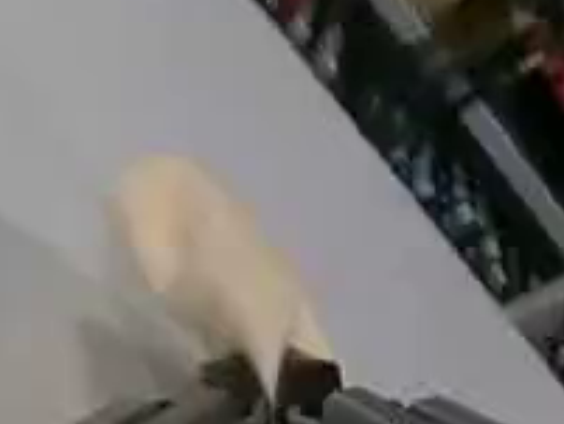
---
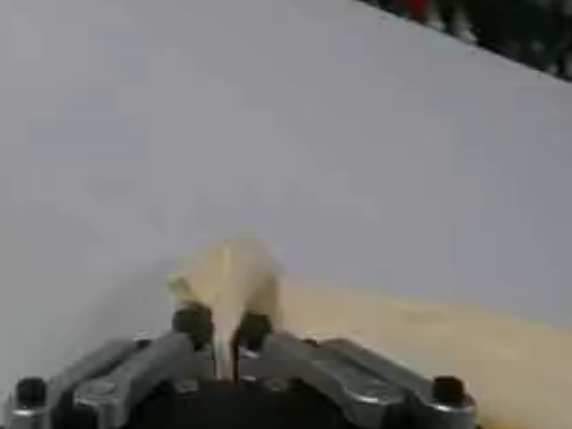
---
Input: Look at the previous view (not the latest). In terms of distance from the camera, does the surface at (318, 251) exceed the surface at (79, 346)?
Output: Yep
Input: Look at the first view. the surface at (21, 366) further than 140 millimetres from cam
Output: Yep
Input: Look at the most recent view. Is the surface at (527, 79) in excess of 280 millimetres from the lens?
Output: Yep
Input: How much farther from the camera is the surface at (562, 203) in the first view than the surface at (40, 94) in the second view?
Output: 1208 millimetres
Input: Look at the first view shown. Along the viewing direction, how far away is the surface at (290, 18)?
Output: 1364 millimetres
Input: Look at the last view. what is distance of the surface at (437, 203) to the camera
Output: 334 millimetres
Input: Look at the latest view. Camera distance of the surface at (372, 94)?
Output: 399 millimetres
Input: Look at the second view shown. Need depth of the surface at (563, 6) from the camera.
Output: 1229 millimetres
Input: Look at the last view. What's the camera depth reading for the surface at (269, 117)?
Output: 334 millimetres
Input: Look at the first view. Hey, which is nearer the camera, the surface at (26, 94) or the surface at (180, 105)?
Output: The surface at (26, 94)
